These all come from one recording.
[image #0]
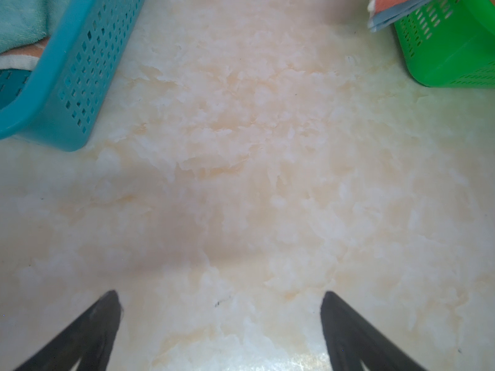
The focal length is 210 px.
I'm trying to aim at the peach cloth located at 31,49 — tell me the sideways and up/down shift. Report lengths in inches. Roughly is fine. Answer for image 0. Move 7 inches left and 4 inches up.
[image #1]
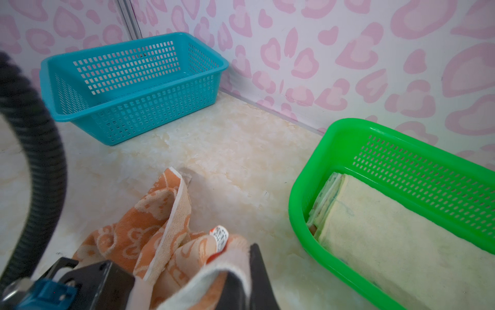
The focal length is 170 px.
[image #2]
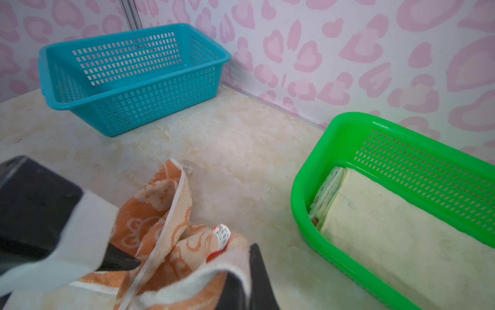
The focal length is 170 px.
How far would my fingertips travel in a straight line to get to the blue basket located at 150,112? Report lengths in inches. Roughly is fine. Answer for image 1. Something like 15 inches.
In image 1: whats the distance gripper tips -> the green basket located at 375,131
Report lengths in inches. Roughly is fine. About 13 inches.
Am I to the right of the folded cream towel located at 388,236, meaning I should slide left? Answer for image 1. Nope
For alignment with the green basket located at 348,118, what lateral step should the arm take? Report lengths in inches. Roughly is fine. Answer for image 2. 7 inches right, more or less.
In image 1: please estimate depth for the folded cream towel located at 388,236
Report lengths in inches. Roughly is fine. It's about 10 inches away.
